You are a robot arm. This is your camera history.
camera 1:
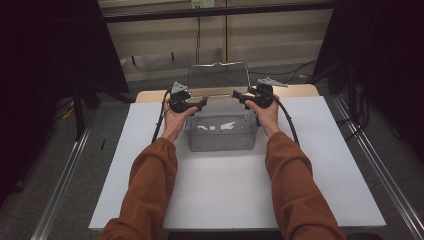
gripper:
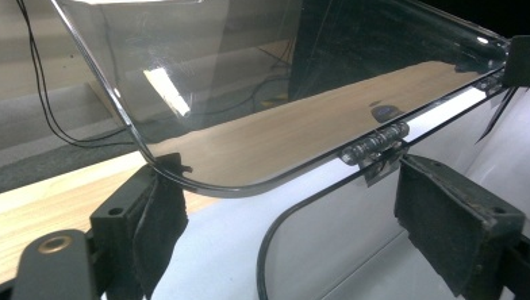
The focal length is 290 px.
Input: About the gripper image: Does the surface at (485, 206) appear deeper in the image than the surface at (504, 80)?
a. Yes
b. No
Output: b.
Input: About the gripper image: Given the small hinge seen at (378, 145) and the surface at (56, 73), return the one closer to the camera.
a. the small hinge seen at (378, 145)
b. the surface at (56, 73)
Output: a.
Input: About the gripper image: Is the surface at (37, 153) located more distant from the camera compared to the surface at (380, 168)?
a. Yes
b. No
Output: a.
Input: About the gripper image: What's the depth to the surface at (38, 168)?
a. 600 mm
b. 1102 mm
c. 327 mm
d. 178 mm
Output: b.
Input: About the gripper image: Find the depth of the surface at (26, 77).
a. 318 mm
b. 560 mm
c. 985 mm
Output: c.
